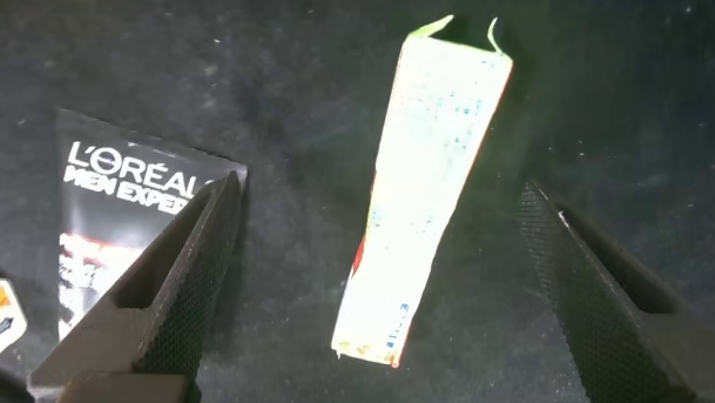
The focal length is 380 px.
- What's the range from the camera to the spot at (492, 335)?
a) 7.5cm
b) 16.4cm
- b
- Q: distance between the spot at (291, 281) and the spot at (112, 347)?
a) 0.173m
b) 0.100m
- b
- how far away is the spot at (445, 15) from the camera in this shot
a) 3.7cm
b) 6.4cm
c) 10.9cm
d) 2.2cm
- c
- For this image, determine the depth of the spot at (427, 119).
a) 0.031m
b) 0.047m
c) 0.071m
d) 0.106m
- d
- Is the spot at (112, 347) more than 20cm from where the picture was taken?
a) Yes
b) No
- b
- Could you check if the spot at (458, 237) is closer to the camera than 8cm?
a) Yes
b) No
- b
